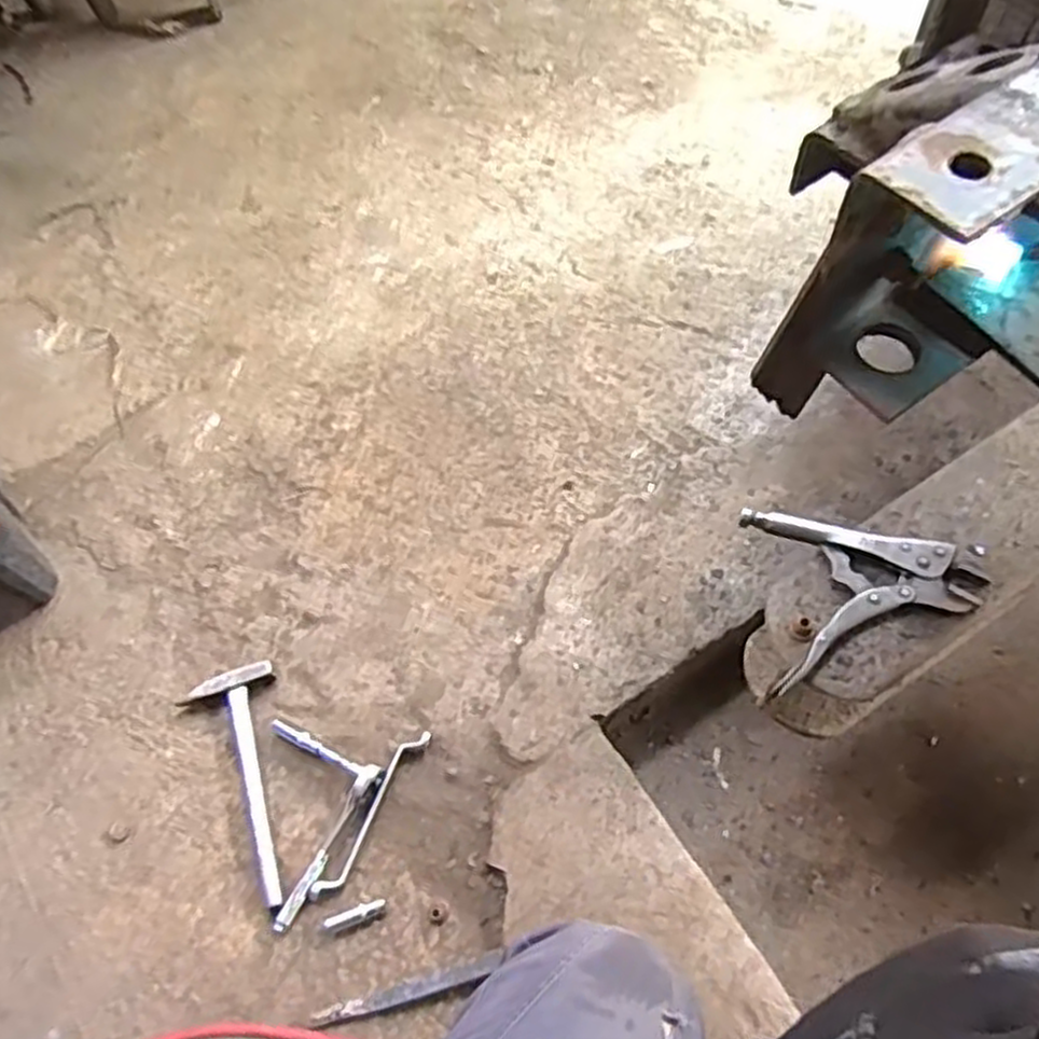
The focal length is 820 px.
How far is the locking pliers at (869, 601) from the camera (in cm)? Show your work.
Edge pixels: (764, 702), (983, 550)
Real size parallel to the image plane ≈ 22.8 cm
Size in pixels = √((983 − 764)² + (702 − 550)²) = 267 px
Depth = focal length × real size ÷ size in pixels = 820 × 22.8 ÷ 267 = 70.0 cm
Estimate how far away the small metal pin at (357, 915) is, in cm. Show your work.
Edge pixels: (322, 931), (386, 903)
Real size parallel to the image plane ≈ 7.6 cm
Size in pixels = √((386 − 322)² + (931 − 903)²) = 70 px
Depth = focal length × real size ÷ size in pixels = 820 × 7.6 ÷ 70 = 89.0 cm
